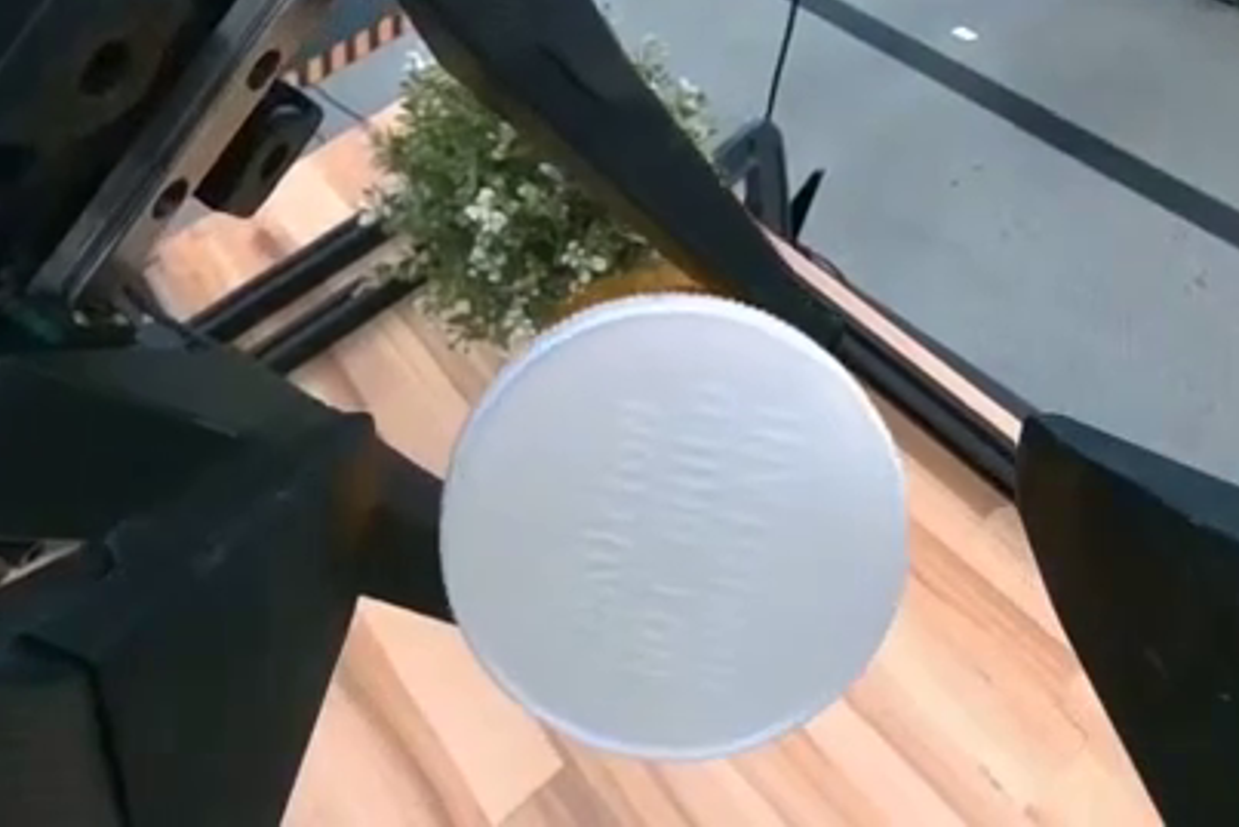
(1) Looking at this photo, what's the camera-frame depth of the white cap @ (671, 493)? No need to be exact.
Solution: Close to 0.10m.
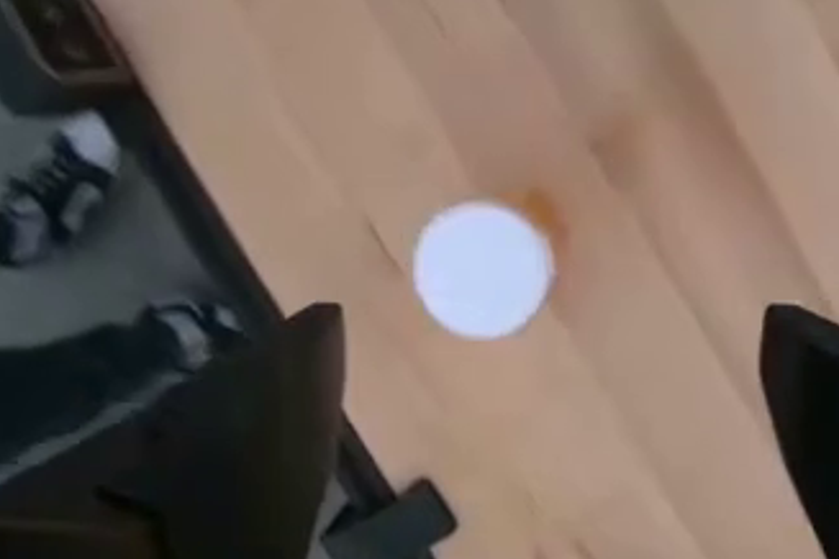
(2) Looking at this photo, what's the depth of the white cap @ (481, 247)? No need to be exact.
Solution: Close to 0.27m.
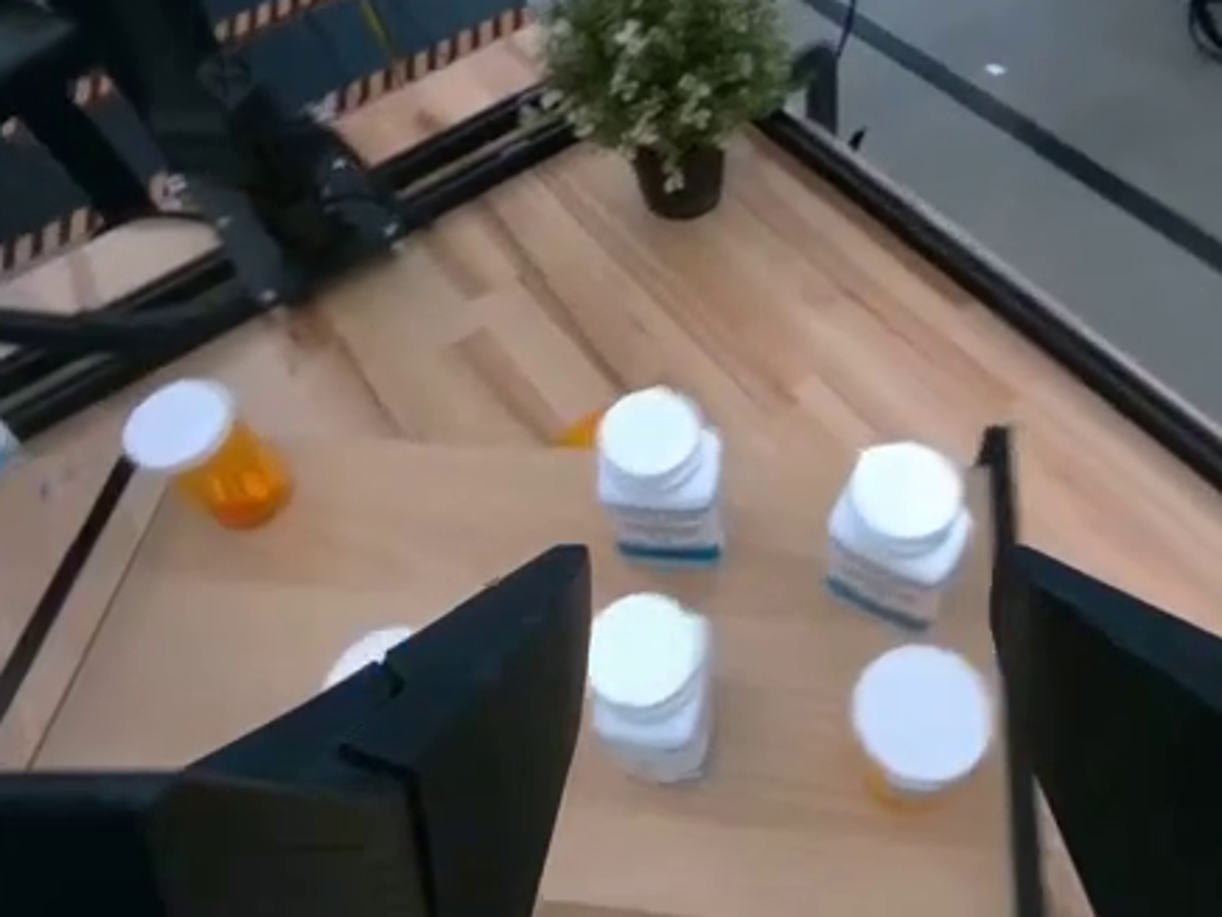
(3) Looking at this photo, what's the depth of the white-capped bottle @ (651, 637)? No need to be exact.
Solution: Close to 0.30m.
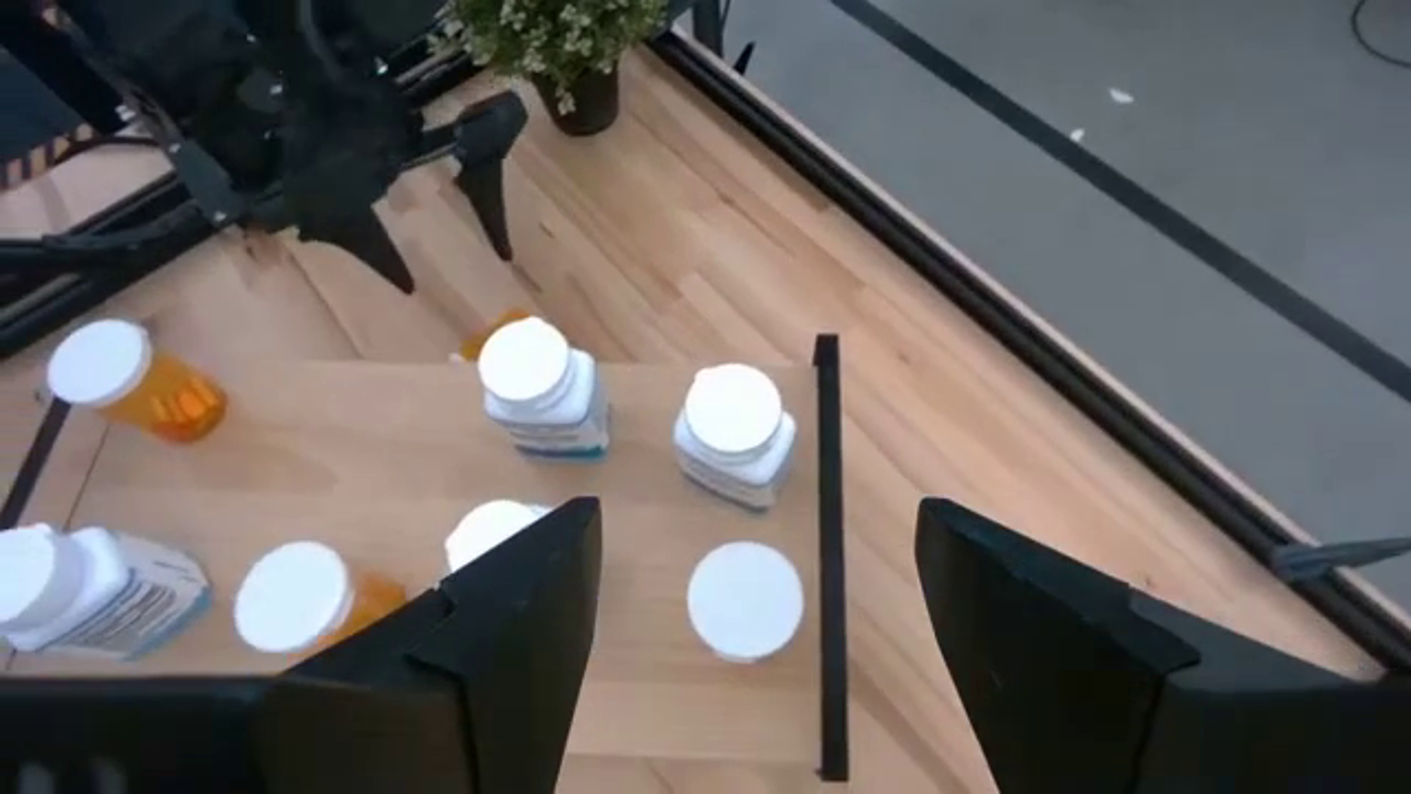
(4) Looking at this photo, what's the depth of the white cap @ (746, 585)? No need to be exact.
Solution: Close to 0.28m.
